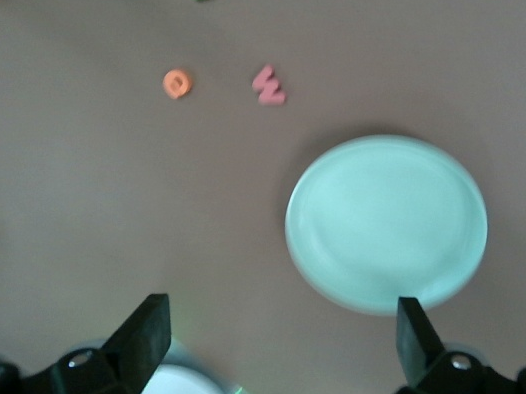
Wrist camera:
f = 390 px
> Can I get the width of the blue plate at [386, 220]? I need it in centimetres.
Just about 20.0 cm.
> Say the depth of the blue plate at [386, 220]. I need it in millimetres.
The camera is 406 mm from the blue plate at [386, 220].
